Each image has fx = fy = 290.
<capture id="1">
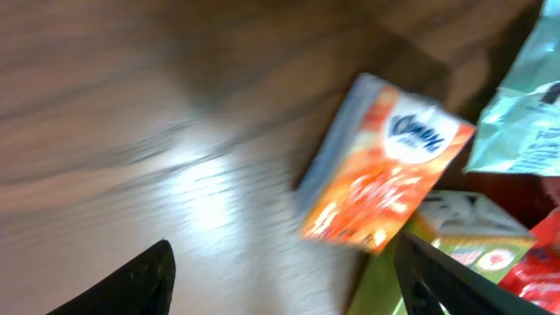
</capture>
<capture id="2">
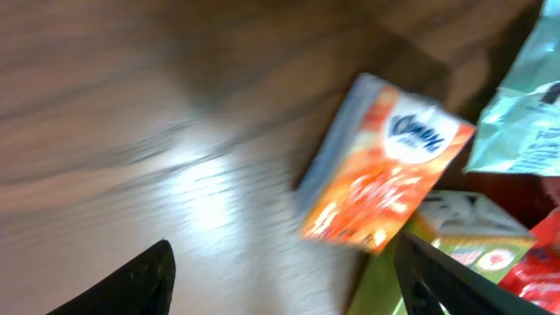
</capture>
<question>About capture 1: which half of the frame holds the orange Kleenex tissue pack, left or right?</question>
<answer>right</answer>
